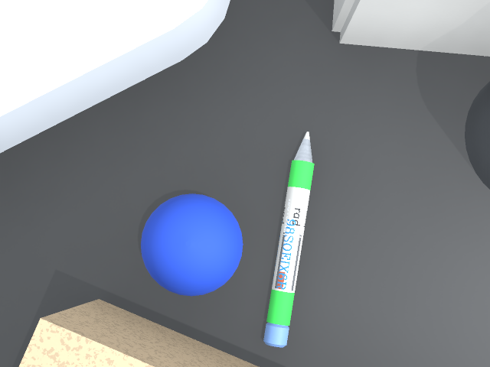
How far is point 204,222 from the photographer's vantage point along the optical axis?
0.732ft

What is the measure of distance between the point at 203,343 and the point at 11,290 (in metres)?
0.079

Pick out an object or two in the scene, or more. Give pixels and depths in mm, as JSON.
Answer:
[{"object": "pen", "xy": [289, 246], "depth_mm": 249}]

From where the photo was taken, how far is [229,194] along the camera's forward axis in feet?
0.853

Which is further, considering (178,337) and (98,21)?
(98,21)

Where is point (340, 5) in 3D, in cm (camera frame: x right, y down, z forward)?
(3.7, -6.9, 24.8)

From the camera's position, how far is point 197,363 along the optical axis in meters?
0.206

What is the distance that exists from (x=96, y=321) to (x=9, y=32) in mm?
130

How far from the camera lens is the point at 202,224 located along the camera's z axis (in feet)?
0.731

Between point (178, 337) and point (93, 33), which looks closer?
point (178, 337)

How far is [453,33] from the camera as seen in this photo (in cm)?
24.5

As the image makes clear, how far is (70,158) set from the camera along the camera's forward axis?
10.27 inches

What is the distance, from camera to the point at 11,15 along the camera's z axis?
0.264 meters

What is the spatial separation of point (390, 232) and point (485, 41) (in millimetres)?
84

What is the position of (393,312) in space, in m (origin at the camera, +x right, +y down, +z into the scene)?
(0.059, 0.051, 0.256)

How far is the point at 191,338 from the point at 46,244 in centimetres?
6.9

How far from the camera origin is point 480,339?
0.836 feet

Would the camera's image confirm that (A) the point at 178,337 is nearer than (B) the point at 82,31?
Yes
